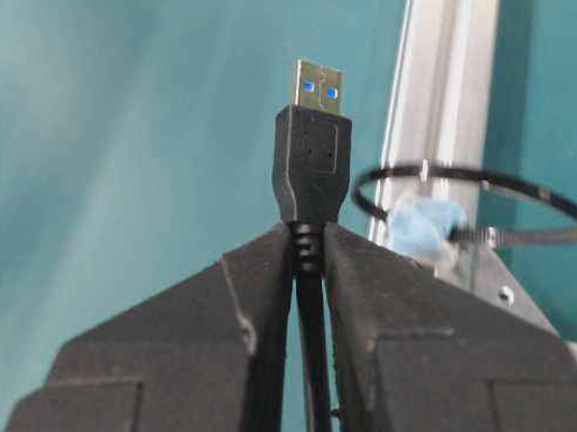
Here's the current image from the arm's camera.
Q1. In this picture, how far from the camera is the spot at (262,58)? Give it in cm.
A1. 27.9 cm

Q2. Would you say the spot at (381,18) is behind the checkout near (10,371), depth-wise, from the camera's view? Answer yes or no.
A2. The camera can't see the checkout from here.

Q3. Estimate the true distance between the spot at (64,156) and the plug near (315,149). Give it in cm.
A3. 12.6 cm

Q4. Could you estimate how far the spot at (98,9) is from the camera? Give it in cm.
A4. 28.3 cm

